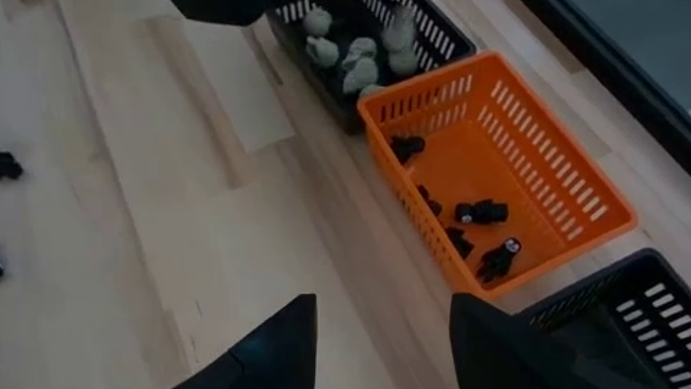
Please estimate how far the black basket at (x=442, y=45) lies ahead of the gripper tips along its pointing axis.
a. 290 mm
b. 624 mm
a
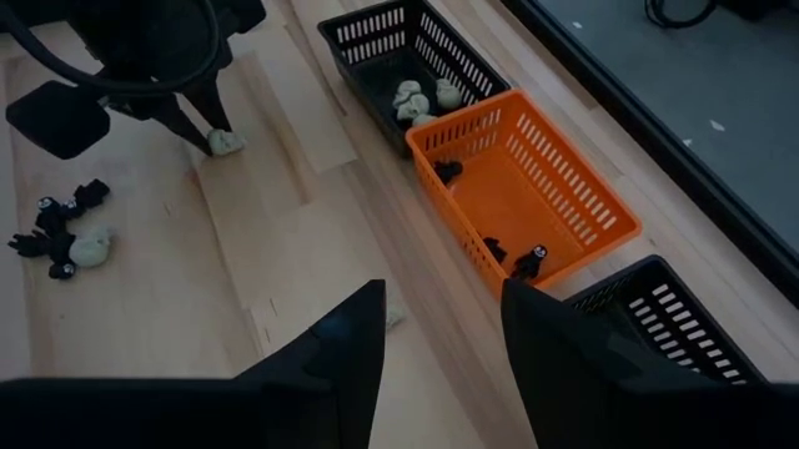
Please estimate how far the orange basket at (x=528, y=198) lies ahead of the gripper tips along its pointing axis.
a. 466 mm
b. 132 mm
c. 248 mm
c
